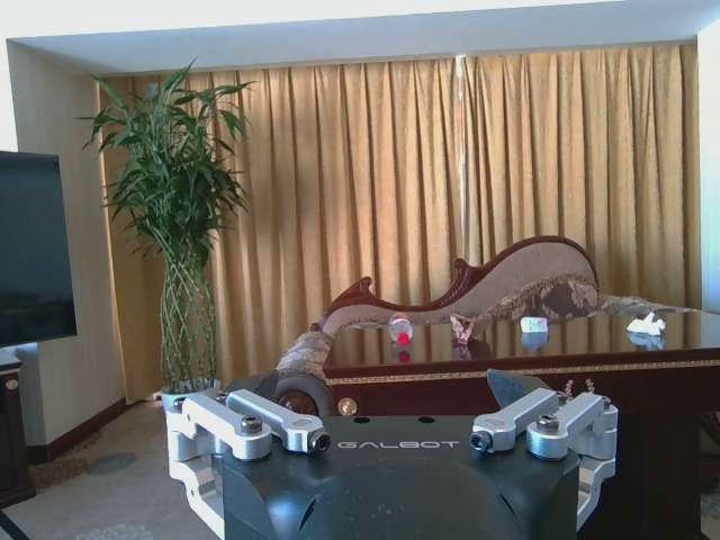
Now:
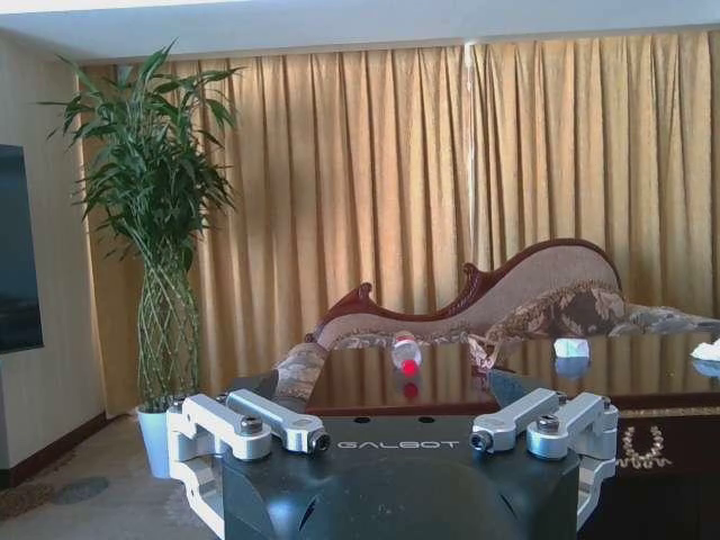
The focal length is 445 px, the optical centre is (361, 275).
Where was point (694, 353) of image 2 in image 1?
[629, 328]
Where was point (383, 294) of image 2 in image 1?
[381, 287]
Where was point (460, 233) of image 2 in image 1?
[453, 231]
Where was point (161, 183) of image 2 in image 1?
[182, 188]
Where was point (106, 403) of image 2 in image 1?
[126, 390]
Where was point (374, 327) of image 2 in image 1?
[373, 317]
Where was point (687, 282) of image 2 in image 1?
[662, 276]
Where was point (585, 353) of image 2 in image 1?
[544, 329]
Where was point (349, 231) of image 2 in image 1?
[350, 229]
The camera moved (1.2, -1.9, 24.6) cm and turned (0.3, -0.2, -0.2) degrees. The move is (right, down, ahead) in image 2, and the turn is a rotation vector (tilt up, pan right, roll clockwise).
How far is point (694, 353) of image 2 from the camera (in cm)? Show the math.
Same point in image 1: (629, 328)
Lens distortion: small
Corrected for the turn = (629, 328) rotated by (-0.3, 0.2, 0.2) degrees = (631, 331)
Shift in x = 631 - 694 = -63 px
Pixels from centre = 631 - 361 = 270 px
Depth = (focal length * move right - pixels from centre * move ahead) / shift = (445 * 1.2 - 270 * 24.6) / (-63) = (534 - 6642) / (-63) = -6108 / (-63) = 97.0 cm
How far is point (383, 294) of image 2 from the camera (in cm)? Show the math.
Same point in image 1: (381, 287)
Lens distortion: small
Corrected for the turn = (381, 287) rotated by (-0.3, 0.2, 0.2) degrees = (383, 289)
Shift in y = 289 - 294 = -5 px, too small to triangulate
Depth ≈ 293.2 cm
